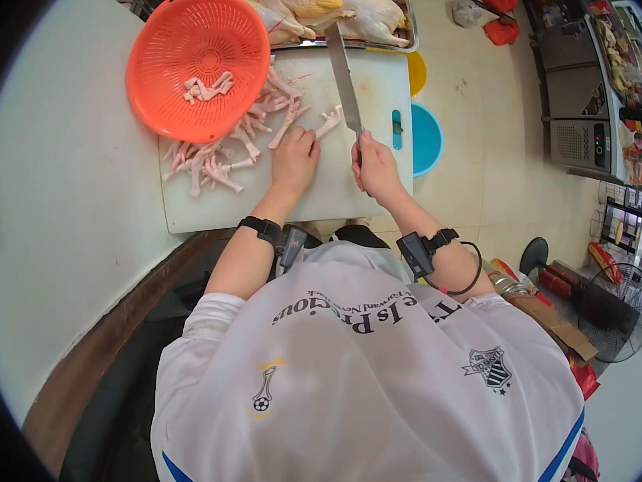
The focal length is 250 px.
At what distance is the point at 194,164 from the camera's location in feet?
1.48

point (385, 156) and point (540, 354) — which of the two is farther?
point (385, 156)

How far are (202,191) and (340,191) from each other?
311 mm

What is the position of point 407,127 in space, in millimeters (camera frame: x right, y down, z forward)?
(198, -267, 507)

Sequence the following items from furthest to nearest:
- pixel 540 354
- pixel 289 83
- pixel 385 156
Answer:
pixel 289 83 > pixel 385 156 > pixel 540 354

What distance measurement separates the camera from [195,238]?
2.325 ft

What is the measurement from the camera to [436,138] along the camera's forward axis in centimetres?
99.9

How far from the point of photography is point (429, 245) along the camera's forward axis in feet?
1.20

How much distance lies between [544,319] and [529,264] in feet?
4.49

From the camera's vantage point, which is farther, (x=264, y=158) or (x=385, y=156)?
(x=264, y=158)

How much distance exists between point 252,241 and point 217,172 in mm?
202

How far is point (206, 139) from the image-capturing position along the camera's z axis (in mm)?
405

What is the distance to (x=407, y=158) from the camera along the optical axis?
20.77 inches

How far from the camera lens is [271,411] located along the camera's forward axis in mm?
160

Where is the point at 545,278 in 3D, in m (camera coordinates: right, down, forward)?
(2.270, 0.386, 1.695)

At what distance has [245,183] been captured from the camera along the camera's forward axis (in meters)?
0.52

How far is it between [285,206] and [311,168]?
96 millimetres

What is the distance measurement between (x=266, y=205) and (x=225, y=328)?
22.8 cm

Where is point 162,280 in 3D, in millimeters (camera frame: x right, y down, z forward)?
(-386, 94, 500)

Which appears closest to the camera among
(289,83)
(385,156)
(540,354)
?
(540,354)

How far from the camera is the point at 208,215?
1.741ft

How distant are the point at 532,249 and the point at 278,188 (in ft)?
8.05
